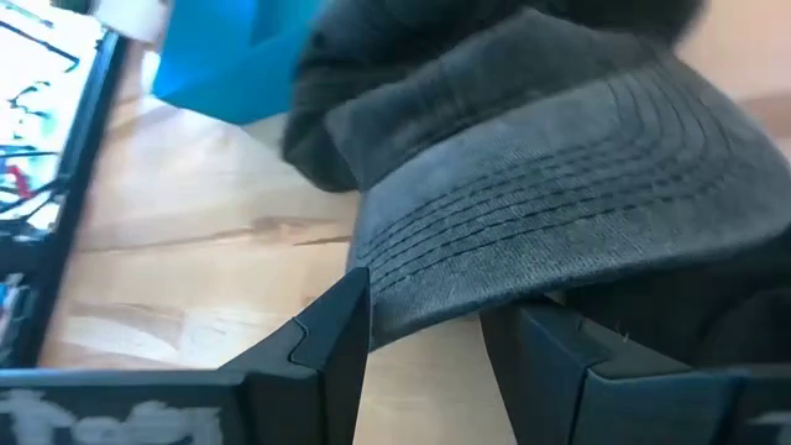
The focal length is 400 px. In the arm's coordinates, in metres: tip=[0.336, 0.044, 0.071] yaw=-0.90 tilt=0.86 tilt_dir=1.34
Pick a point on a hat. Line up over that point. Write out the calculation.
Hat: at (561, 168)
Spot straight below the gripper: (434, 292)
Offset right in the image ≈ 0.036 m
Offset up in the image ≈ 0.026 m
Image right, in the arm's axes = (cos(yaw), sin(yaw)) = (cos(-0.90), sin(-0.90)) = (0.622, -0.783)
Image up, in the arm's axes = (-sin(yaw), cos(yaw)) = (0.783, 0.622)
Move = offset right × image right + offset up × image up = 0.036 × (0.622, -0.783) + 0.026 × (0.783, 0.622) = (0.043, -0.012) m
New position = tip + move = (0.336, 0.044) + (0.043, -0.012) = (0.379, 0.032) m
Distance to move = √(0.043² + (-0.012)²) = 0.045 m
Already lined up (within 0.02 m)? 0.045 ≥ 0.02, so no
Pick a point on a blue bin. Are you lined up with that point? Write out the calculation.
Blue bin: at (235, 41)
Spot straight below the gripper: (434, 292)
Offset right in the image ≈ -0.249 m
Offset up in the image ≈ 0.254 m
Image right, in the arm's axes = (cos(yaw), sin(yaw)) = (cos(-0.90), sin(-0.90)) = (0.622, -0.783)
Image up, in the arm's axes = (-sin(yaw), cos(yaw)) = (0.783, 0.622)
Move = offset right × image right + offset up × image up = -0.249 × (0.622, -0.783) + 0.254 × (0.783, 0.622) = (0.044, 0.353) m
New position = tip + move = (0.336, 0.044) + (0.044, 0.353) = (0.380, 0.397) m
Distance to move = √(0.044² + 0.353²) = 0.356 m
Lined up (within 0.02 m)? 0.356 ≥ 0.02, so no
